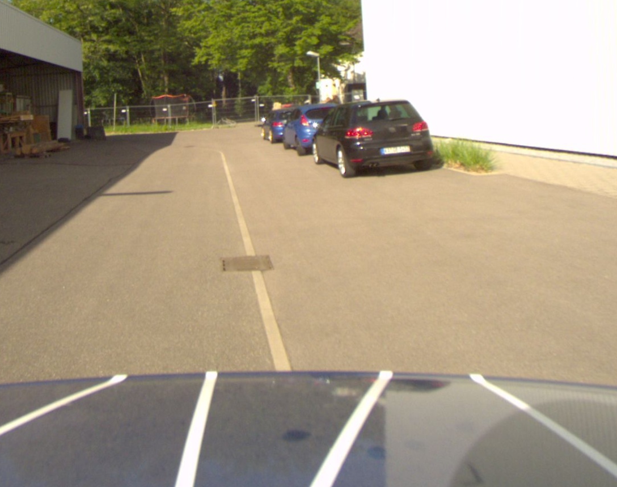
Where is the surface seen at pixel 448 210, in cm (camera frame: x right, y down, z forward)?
(187, -51, 785)

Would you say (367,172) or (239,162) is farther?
(239,162)

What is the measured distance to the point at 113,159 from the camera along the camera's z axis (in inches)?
646

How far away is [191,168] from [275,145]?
264 inches

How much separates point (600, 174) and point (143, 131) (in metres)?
31.3

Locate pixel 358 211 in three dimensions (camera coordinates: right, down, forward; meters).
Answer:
(0.67, -0.51, 8.17)

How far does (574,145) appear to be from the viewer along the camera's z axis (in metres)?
11.1

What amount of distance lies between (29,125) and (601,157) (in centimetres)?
1988

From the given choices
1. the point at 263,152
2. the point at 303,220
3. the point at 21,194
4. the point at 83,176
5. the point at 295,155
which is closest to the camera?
the point at 303,220

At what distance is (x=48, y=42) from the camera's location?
20.1 meters

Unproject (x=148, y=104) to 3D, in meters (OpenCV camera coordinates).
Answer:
(-14.01, -11.66, 41.96)

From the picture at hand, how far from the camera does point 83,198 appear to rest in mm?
9232

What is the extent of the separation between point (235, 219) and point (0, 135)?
46.7ft

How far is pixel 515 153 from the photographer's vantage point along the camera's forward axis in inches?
513

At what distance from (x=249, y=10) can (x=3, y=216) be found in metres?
33.4

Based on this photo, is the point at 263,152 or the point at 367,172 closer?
the point at 367,172

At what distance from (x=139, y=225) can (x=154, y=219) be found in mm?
462

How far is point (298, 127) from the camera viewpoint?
14921mm

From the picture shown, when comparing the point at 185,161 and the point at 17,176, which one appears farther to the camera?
the point at 185,161

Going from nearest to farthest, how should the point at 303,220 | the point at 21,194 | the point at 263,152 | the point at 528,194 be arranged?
the point at 303,220 < the point at 528,194 < the point at 21,194 < the point at 263,152

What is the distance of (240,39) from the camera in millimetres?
35962

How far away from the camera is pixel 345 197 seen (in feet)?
30.4

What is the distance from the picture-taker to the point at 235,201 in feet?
31.5
